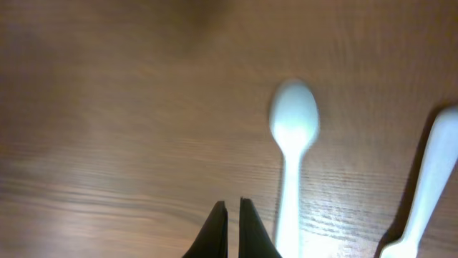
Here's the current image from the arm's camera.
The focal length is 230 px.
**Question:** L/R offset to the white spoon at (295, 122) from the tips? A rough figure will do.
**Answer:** Right: 5 cm

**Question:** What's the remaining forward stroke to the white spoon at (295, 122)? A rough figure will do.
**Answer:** 9 cm

